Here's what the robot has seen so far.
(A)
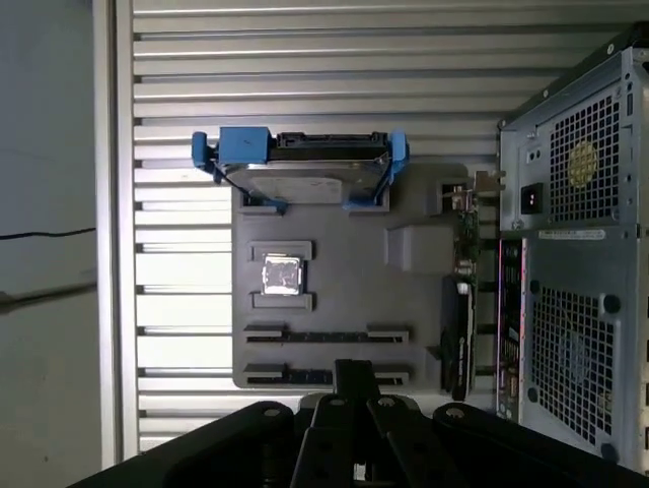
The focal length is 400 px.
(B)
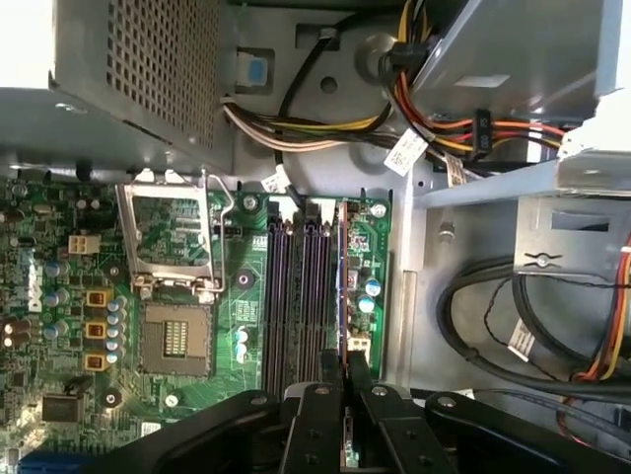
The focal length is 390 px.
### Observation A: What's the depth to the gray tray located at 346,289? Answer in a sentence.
It's about 14.4 inches away.

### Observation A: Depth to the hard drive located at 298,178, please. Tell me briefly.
Maybe 9.8 inches.

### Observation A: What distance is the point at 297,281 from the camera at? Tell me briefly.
About 14.0 inches.

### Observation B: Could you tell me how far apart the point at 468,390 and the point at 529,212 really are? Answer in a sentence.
I'd say 4.4 inches.

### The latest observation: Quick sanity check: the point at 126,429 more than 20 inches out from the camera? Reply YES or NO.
NO.

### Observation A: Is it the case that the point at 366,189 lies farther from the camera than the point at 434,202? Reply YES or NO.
NO.

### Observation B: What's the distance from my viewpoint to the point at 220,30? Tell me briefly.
Maybe 7.5 inches.

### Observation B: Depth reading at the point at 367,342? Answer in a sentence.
The camera is 8.4 inches from the point at 367,342.

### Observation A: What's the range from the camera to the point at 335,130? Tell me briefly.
About 14.6 inches from the camera.

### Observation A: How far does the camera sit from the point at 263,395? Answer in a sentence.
It's 14.7 inches away.

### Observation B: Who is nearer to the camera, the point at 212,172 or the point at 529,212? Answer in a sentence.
The nearer one is the point at 529,212.

